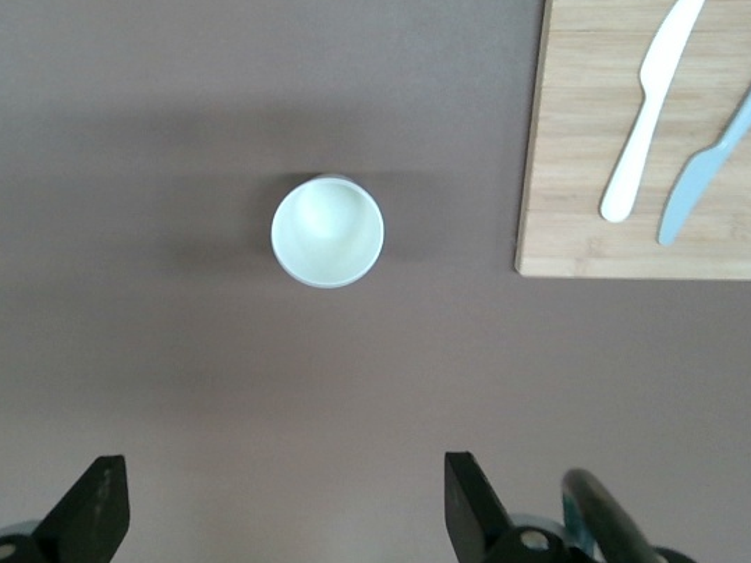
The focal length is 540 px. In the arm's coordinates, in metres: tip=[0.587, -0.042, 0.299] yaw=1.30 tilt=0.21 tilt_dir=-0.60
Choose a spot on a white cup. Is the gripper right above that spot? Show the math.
White cup: pixel (328, 220)
Where the gripper would land: (325, 243)
Offset right in the picture ~ 0.002 m
Offset up in the picture ~ 0.016 m
Picture right, in the arm's axes = (cos(yaw), sin(yaw)) = (cos(1.30), sin(1.30)) = (0.267, 0.964)
Picture up, in the arm's axes = (-sin(yaw), cos(yaw)) = (-0.964, 0.267)
Move = offset right * picture right + offset up * picture up = 0.002 * (0.267, 0.964) + 0.016 * (-0.964, 0.267) = (-0.015, 0.006) m
Target = tip + move = (0.587, -0.042) + (-0.015, 0.006) = (0.572, -0.036) m
Distance to move = sqrt((-0.015)**2 + 0.006**2) = 0.016 m
Lined up (within 0.02 m)? 0.016 < 0.02, so yes
